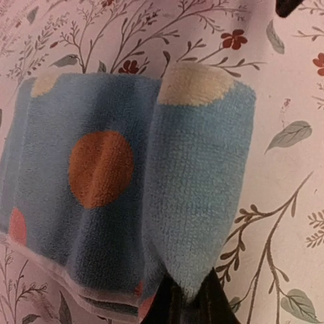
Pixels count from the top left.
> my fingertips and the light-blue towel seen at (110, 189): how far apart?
It's 5.5 cm.
